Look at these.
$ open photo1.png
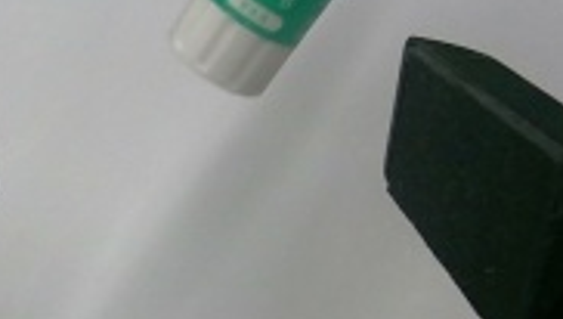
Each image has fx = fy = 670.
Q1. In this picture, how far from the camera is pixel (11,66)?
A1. 35.5 centimetres.

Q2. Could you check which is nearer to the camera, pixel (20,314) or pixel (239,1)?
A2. Pixel (239,1).

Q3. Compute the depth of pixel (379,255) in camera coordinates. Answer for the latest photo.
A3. 25.7 centimetres.

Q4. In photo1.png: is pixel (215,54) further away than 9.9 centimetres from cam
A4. Yep.

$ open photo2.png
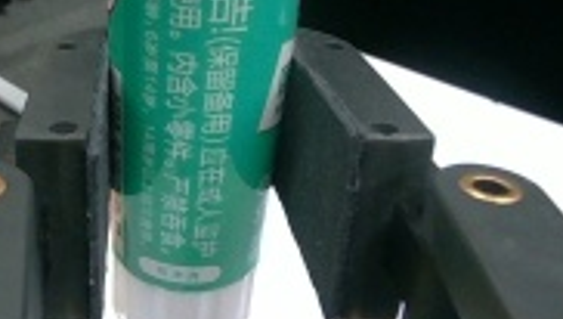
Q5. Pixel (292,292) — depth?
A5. 36.7 centimetres.

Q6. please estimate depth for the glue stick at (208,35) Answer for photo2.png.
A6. 8.8 centimetres.

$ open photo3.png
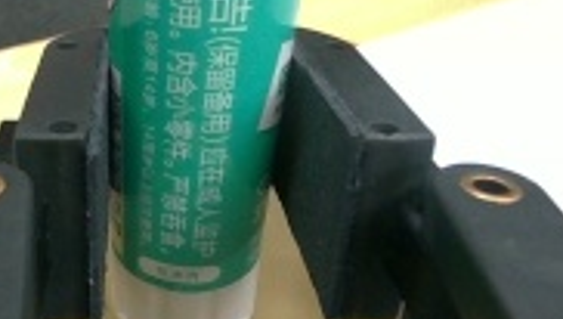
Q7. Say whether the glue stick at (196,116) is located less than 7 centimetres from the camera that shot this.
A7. Nope.

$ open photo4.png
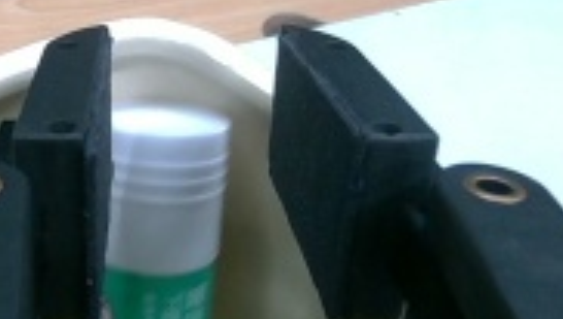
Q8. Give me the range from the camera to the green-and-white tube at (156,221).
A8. 10.1 centimetres.

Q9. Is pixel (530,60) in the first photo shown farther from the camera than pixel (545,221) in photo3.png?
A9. Yep.

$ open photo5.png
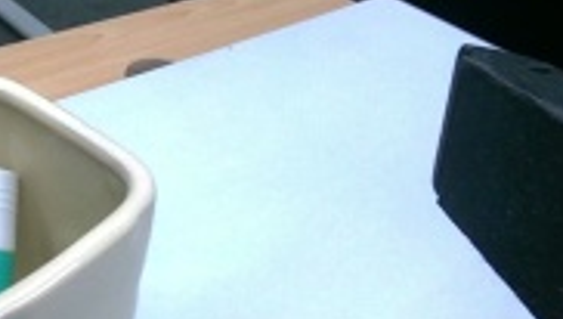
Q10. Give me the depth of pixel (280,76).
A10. 45.8 centimetres.

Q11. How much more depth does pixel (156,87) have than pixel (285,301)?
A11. 10.8 centimetres.

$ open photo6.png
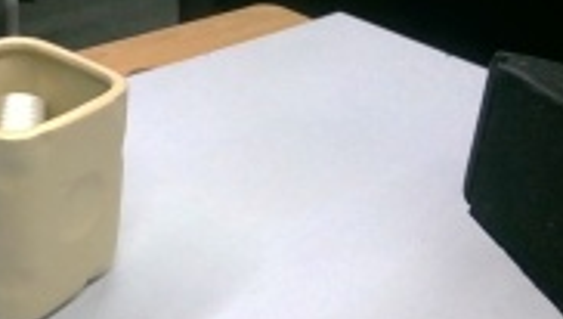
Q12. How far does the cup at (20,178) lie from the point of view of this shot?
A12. 25.0 centimetres.

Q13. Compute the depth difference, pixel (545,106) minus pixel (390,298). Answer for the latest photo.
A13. -26.9 centimetres.

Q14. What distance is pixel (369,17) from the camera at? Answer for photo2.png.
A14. 113.5 centimetres.

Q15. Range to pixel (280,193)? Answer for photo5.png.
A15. 36.1 centimetres.

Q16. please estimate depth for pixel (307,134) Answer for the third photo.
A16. 9.6 centimetres.

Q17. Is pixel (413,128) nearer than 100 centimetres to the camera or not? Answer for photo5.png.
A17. Yep.

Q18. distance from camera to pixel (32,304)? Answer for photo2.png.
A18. 5.9 centimetres.

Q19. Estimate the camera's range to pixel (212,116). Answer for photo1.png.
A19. 31.1 centimetres.

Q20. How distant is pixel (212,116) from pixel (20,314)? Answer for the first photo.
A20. 12.1 centimetres.

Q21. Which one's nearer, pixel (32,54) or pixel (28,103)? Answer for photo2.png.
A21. Pixel (28,103).

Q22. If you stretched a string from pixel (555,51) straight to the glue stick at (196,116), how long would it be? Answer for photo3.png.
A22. 35.7 centimetres.

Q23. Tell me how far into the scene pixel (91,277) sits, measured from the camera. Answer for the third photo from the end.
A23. 8.1 centimetres.

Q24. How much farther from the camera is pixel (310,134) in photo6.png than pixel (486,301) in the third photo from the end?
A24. 43.5 centimetres.

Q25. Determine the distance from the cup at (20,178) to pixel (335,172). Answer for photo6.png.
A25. 25.6 centimetres.

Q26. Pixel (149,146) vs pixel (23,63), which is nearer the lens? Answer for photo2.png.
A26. Pixel (149,146).

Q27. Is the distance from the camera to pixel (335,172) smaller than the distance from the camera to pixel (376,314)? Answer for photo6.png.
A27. Nope.

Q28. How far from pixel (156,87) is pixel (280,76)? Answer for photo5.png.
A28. 9.0 centimetres.

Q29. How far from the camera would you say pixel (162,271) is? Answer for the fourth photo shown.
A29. 10.2 centimetres.

